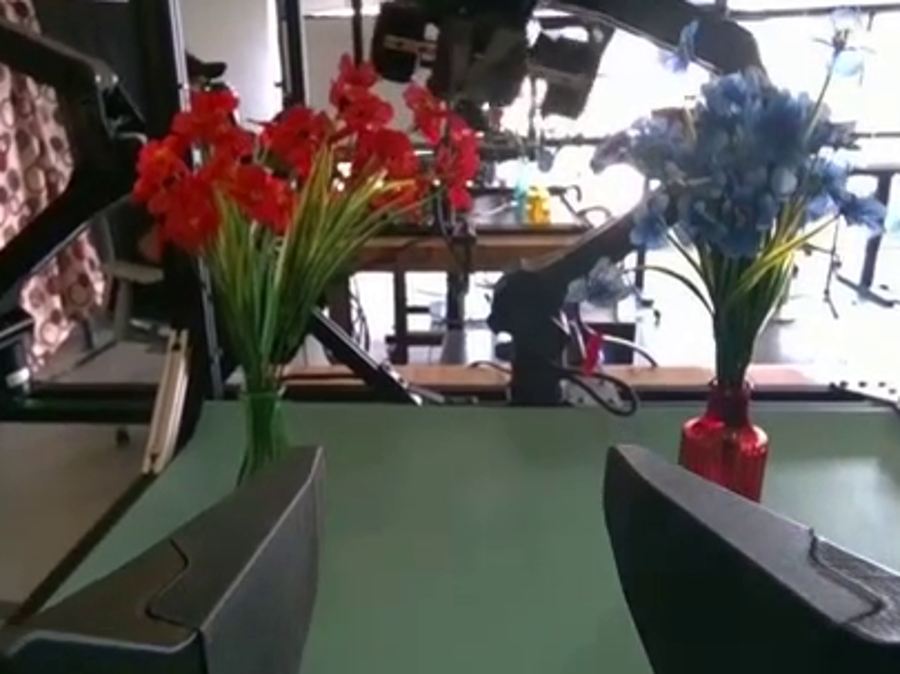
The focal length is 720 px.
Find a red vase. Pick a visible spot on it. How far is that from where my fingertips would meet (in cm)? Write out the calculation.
Where the fingertips would meet: at (484, 482), depth: about 10.9 cm
Red vase: at (721, 443), depth: about 50.4 cm
Forward = object depth - fingertip depth = 50.4 - 10.9 = 39.5 cm
Right of the fingertips: about 20.5 cm
Down from the fingertips: about 4.1 cm
Total distance = sqrt(forward^2 + right^2 + down^2) = sqrt(39.5^2 + 20.5^2 + 4.1^2) = 44.7 cm
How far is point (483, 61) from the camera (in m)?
0.56
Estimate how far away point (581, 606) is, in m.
0.48
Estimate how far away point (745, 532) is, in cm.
7.4
